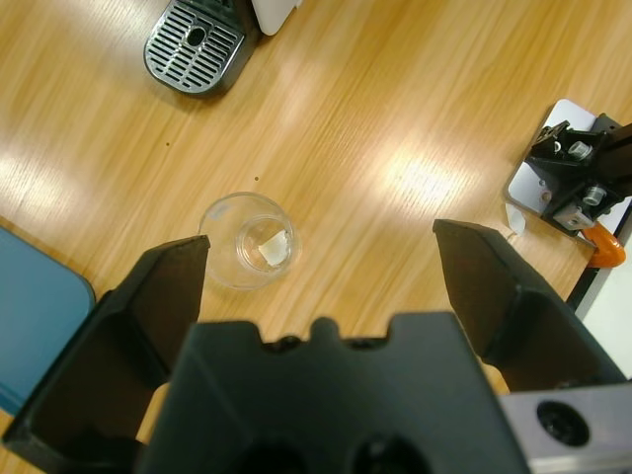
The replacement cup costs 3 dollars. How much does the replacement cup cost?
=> 3 dollars
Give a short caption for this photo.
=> Robot gripper above a table
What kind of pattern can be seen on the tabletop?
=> The tabletop has a streaky wood-grain pattern.
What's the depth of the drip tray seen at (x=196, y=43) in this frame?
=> 273 millimetres
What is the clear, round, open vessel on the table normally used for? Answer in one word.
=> Drinking
